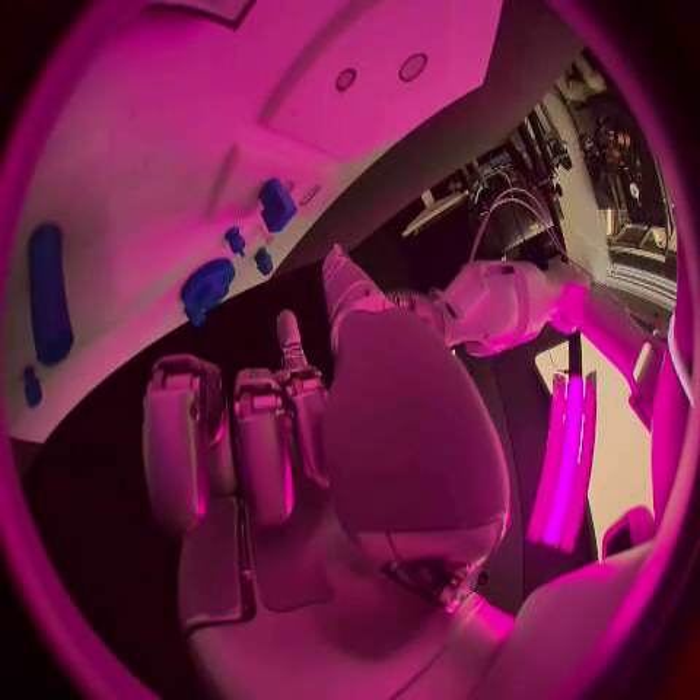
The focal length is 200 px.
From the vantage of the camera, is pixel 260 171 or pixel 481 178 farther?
pixel 481 178

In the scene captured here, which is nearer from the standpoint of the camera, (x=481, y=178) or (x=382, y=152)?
(x=382, y=152)

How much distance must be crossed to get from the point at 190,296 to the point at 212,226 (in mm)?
72

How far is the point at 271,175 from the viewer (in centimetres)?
11.0

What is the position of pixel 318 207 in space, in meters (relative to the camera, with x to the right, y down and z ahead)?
(-0.031, -0.138, 0.215)

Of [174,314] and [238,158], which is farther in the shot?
[174,314]

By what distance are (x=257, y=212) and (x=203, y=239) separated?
47mm

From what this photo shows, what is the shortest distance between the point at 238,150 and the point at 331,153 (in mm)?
80

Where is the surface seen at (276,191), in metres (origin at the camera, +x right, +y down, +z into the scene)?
(-0.045, -0.084, 0.110)

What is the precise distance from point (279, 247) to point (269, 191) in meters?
0.145

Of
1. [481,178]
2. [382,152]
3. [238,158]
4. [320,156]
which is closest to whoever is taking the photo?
[238,158]

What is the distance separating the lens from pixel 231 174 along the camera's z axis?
0.278ft

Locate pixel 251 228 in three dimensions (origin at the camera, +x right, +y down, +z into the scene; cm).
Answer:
(-8.8, -9.2, 16.1)

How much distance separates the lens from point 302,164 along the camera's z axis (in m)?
0.120

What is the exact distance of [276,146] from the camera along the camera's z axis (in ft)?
0.296

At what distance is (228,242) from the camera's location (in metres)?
0.153

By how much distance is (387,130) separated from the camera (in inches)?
5.34

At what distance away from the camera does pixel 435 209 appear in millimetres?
1178

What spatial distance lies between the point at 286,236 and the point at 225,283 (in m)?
0.095

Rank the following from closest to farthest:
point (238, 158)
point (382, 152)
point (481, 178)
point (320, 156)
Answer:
1. point (238, 158)
2. point (320, 156)
3. point (382, 152)
4. point (481, 178)

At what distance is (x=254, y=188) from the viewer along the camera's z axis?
0.359 feet

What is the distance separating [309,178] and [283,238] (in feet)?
0.337

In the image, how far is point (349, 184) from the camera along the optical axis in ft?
0.670
